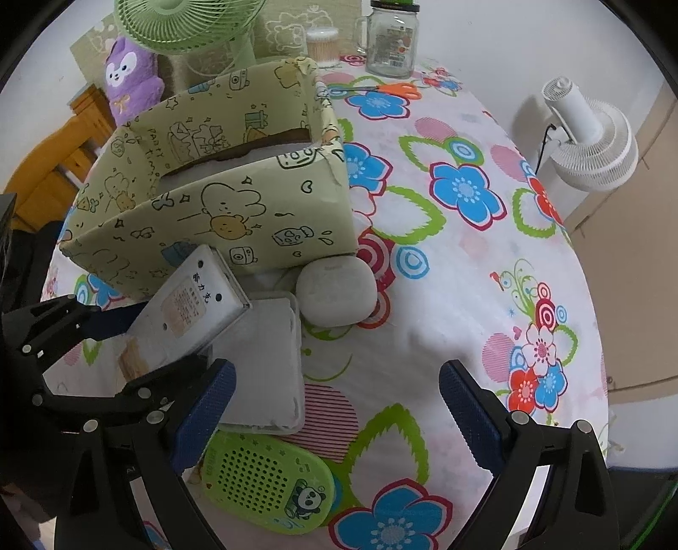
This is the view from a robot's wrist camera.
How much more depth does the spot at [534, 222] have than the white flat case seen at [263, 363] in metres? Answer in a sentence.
Depth-wise, the spot at [534, 222] exceeds the white flat case seen at [263, 363] by 0.062m.
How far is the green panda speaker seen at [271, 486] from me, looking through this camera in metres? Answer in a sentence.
Looking through the camera, the green panda speaker seen at [271, 486] is about 0.130m away.
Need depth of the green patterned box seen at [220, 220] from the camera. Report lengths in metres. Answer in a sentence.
The distance between the lens and the green patterned box seen at [220, 220] is 0.123m.
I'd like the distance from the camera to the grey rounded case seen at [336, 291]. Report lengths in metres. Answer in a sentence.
The distance between the lens and the grey rounded case seen at [336, 291] is 0.165m.
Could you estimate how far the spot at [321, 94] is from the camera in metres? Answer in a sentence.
Along the camera's viewing axis, the spot at [321, 94] is 0.122m out.
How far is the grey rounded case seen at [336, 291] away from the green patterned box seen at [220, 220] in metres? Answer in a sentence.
Between the grey rounded case seen at [336, 291] and the green patterned box seen at [220, 220], the distance is 0.082m.
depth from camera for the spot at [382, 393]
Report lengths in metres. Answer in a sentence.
The distance between the camera and the spot at [382, 393] comes out to 0.159m.
